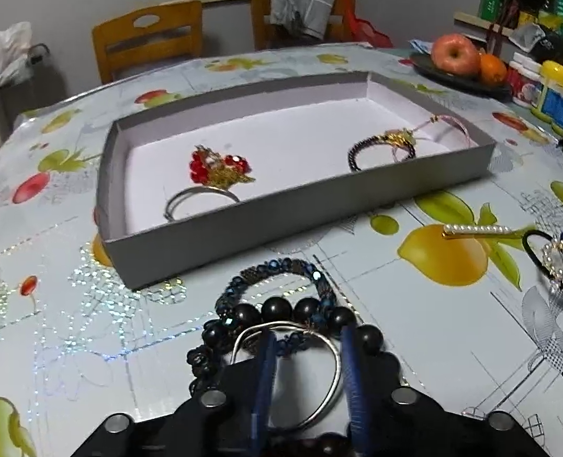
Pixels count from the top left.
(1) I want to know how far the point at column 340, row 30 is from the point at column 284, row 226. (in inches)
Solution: 49.9 inches
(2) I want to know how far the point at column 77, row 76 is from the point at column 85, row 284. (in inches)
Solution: 50.8 inches
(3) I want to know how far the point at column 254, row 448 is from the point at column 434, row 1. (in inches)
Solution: 56.4 inches
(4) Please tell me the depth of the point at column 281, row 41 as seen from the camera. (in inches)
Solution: 44.5 inches
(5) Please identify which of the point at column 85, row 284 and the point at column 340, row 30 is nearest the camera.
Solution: the point at column 85, row 284
